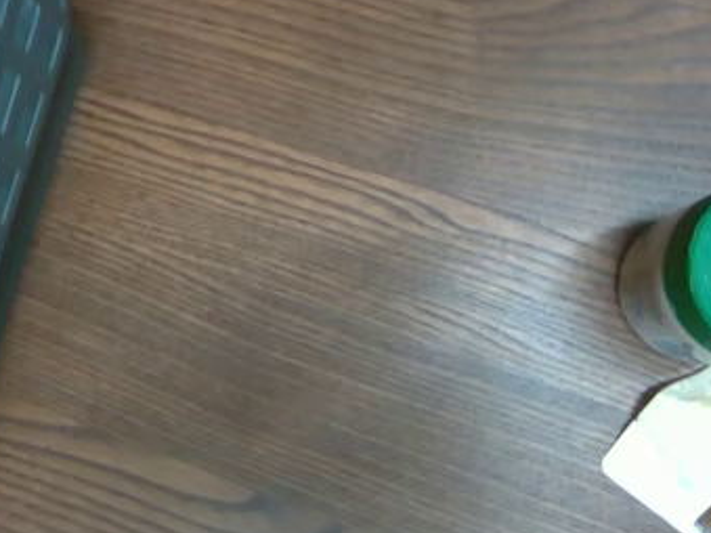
### Given 26 cm, is the spot at x=279, y=322 nearer the camera than that?
Nope.

### Not the pixel distance, the real one: how far is the spot at x=502, y=462 from the spot at x=279, y=322? No need to be exact.
12 cm.

### What's the camera depth reading for the spot at x=630, y=301? No need to be exact.
30 cm.

### how far the spot at x=391, y=275 from the spot at x=563, y=141
No need to be exact.
10 cm.

### Distance from camera to the spot at x=563, y=141: does it exceed 15 cm?
Yep.

### Work out how far the spot at x=143, y=473 is from the camera's viewpoint. No need to be exact.
33 cm.

### distance from camera to the spot at x=416, y=498? No need to be exact.
31 cm.

